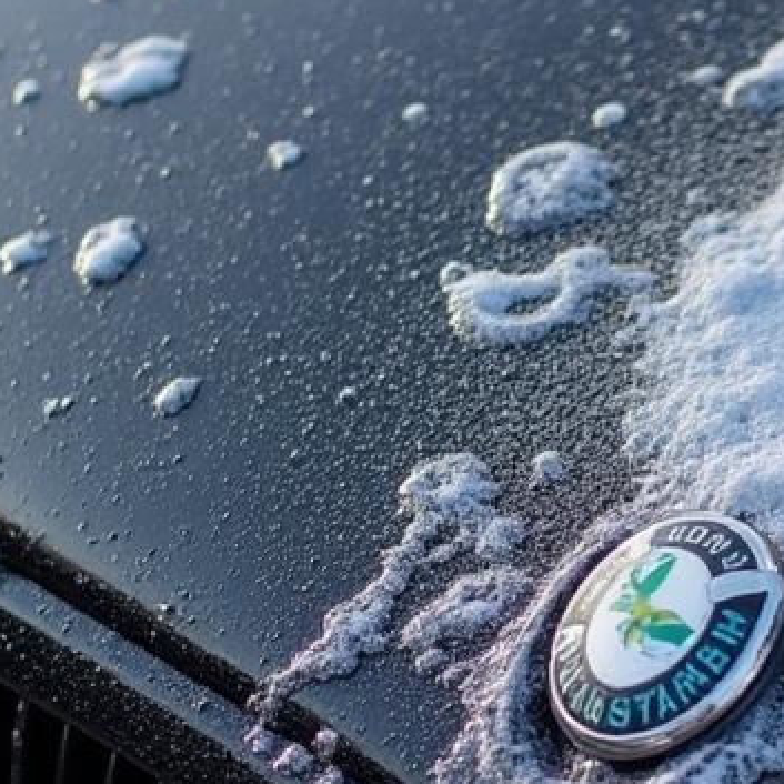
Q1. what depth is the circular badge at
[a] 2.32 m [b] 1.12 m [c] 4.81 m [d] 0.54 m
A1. b

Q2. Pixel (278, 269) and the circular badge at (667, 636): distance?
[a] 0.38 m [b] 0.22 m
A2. b

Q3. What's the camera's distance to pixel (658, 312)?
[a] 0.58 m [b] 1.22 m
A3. b

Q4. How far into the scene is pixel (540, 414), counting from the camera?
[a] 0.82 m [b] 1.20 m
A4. b

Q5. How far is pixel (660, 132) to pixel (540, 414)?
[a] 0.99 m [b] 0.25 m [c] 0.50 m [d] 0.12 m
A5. d

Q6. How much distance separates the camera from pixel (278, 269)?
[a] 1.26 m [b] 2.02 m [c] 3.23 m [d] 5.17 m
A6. a

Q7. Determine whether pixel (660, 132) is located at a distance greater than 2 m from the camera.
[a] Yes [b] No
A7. b

